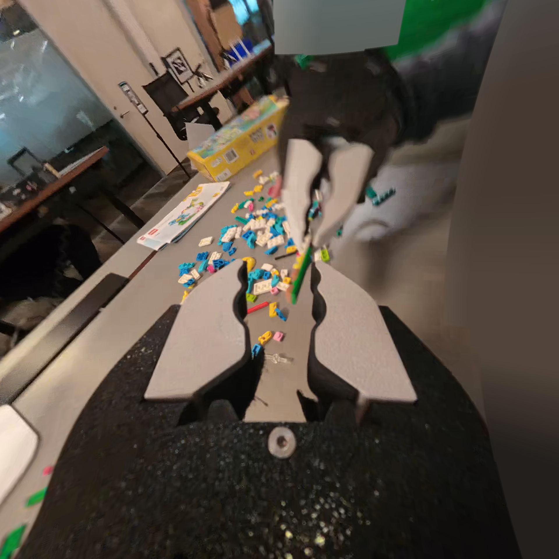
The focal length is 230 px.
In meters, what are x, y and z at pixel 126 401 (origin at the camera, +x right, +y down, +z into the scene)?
(-0.039, 0.031, 0.060)

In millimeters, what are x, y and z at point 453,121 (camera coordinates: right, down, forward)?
(253, -230, 342)

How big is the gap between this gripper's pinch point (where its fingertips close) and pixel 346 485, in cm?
11.2

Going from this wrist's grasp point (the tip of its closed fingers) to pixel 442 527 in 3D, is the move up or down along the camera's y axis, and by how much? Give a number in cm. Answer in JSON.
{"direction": "down", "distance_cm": 5.1}

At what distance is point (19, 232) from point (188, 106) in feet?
5.944

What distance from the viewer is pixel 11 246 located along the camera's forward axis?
45.19 inches

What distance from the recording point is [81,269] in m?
1.590

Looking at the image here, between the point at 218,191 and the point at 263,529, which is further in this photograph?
the point at 218,191

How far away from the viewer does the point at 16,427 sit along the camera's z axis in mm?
302

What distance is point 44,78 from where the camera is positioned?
269.4 centimetres

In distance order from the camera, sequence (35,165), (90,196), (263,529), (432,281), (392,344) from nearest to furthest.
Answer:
(263,529) → (392,344) → (432,281) → (35,165) → (90,196)

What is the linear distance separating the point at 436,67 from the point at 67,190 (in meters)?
1.752

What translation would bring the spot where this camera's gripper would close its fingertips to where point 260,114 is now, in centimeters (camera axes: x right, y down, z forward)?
(-4.6, -39.0, 42.5)

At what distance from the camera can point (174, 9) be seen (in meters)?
3.652

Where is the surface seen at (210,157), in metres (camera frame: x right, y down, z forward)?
(-0.155, -0.276, 0.529)

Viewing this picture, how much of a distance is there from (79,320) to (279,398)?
0.433 m

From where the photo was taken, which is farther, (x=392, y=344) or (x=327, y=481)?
(x=392, y=344)

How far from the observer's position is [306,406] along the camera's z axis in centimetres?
18.6

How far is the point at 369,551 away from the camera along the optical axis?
0.037 m

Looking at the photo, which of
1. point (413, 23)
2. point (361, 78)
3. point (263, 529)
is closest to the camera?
point (263, 529)

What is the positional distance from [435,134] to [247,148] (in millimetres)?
387

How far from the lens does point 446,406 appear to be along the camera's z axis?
6.0cm

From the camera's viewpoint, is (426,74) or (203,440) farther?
(426,74)

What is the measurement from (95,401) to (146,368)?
0.013m

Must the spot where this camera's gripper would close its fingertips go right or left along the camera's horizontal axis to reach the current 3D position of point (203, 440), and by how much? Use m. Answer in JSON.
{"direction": "left", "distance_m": 0.017}

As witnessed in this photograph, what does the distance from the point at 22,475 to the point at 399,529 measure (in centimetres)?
40.5

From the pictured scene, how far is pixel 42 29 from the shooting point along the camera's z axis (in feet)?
8.308
